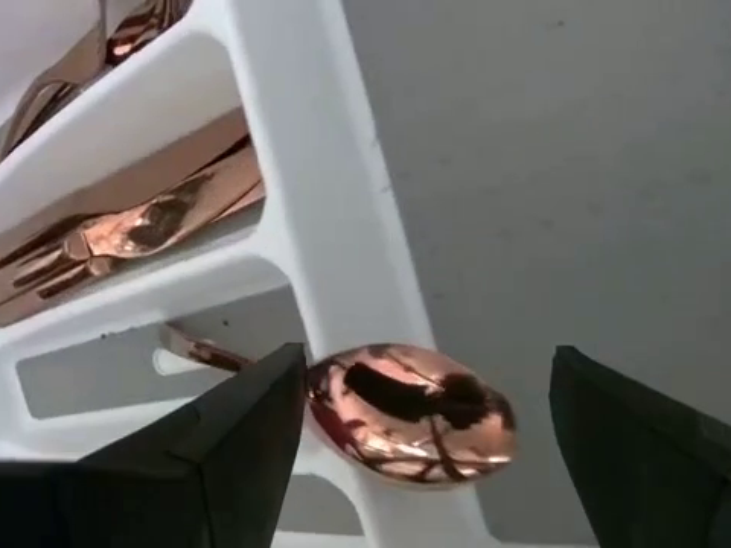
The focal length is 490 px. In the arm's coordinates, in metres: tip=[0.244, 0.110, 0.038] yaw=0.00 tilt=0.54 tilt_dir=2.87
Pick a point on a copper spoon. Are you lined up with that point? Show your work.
Copper spoon: at (410, 411)
Where the gripper would land: (441, 348)
Offset right in the image ~ -0.003 m
Offset up in the image ~ -0.013 m
Image right, in the arm's axes = (cos(yaw), sin(yaw)) = (cos(0.00), sin(0.00)) = (1.000, 0.000)
Image up, in the arm's axes = (-sin(yaw), cos(yaw)) = (0.000, 1.000)
Move = offset right * image right + offset up * image up = -0.003 * (1.000, 0.000) + (-0.013) * (0.000, 1.000) = (-0.003, -0.013) m
Target = tip + move = (0.244, 0.110) + (-0.003, -0.013) = (0.241, 0.097) m
Length of the move = sqrt((-0.003)**2 + (-0.013)**2) = 0.013 m
Lined up (within 0.02 m)? 0.013 < 0.02, so yes
